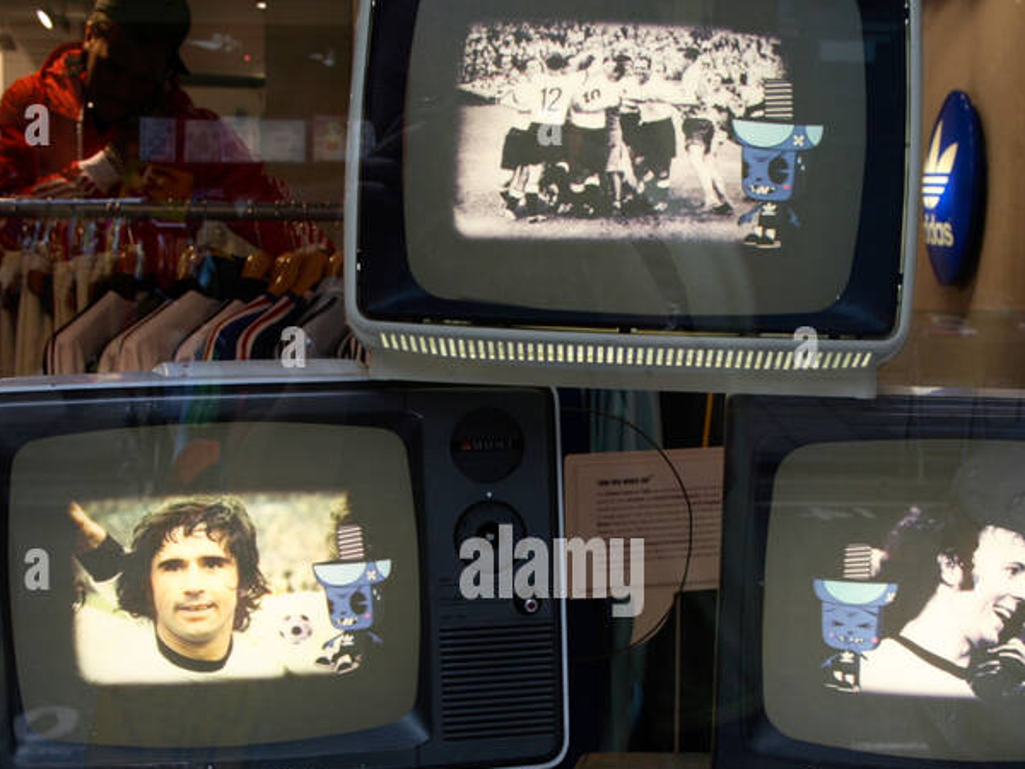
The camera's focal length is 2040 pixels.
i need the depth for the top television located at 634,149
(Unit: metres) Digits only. 1.298
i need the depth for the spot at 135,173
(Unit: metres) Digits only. 2.185
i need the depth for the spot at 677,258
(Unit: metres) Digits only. 1.301
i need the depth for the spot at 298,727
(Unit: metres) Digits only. 1.368
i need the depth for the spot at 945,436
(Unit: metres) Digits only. 1.334
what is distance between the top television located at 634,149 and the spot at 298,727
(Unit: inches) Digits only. 17.3
